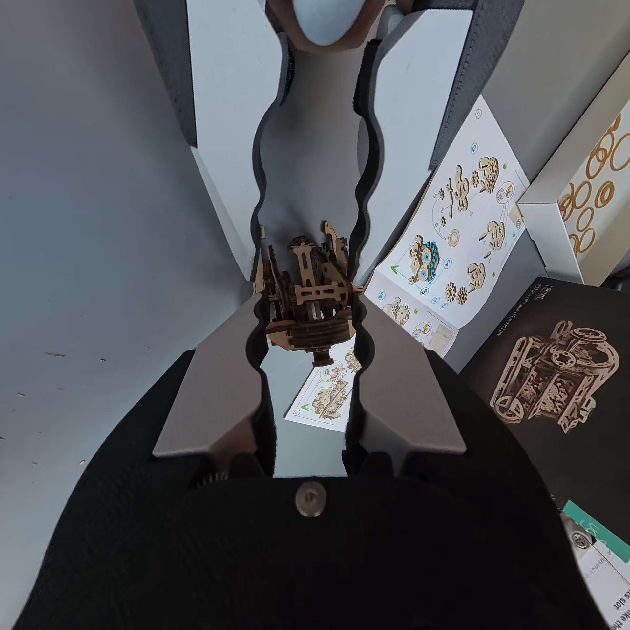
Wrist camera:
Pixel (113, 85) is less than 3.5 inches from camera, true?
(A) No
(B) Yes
A
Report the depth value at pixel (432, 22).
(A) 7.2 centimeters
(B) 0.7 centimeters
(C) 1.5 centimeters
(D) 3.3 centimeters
A
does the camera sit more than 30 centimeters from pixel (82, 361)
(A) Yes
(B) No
B
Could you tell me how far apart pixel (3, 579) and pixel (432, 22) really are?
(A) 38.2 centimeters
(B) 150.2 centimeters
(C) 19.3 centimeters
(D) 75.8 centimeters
A
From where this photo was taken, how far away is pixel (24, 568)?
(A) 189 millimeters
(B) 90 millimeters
A
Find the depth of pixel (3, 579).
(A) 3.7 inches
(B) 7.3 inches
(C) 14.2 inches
B
